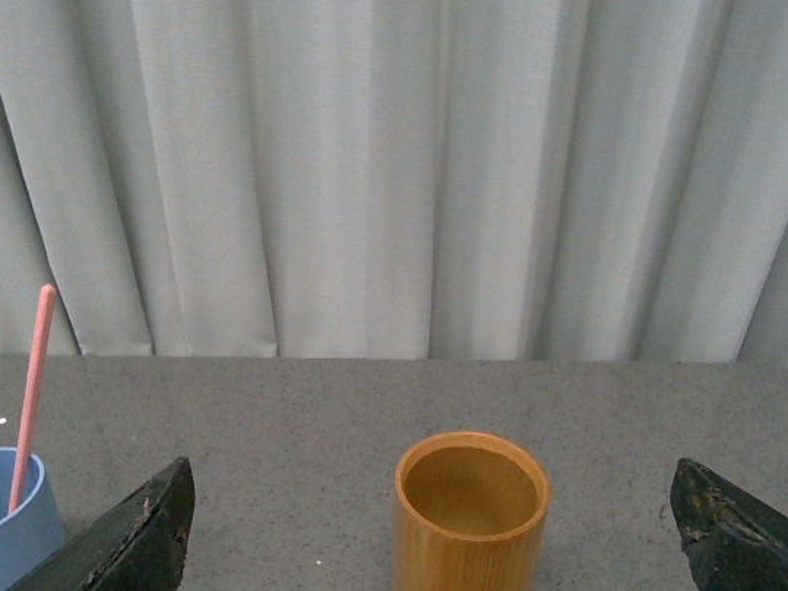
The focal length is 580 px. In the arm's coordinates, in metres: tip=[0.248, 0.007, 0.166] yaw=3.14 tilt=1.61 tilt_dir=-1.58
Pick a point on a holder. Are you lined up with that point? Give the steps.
Holder: pixel (471, 553)
Going straight down, the gripper lands: below the image
Gap right in the image ≈ 0.036 m
Gap up in the image ≈ 0.129 m
Image right, in the arm's axes = (cos(yaw), sin(yaw)) = (cos(3.14), sin(3.14)) = (-1.000, 0.002)
Image up, in the arm's axes = (-sin(yaw), cos(yaw)) = (-0.002, -1.000)
Move = gap right * image right + gap up * image up = 0.036 * (-1.000, 0.002) + 0.129 * (-0.002, -1.000) = (-0.036, -0.129) m
Goal = tip + move = (0.248, 0.007) + (-0.036, -0.129) = (0.212, -0.122) m
Distance to move = sqrt((-0.036)^2 + (-0.129)^2) = 0.134 m
Lined up (within 0.02 m)? 0.134 >= 0.02, so no
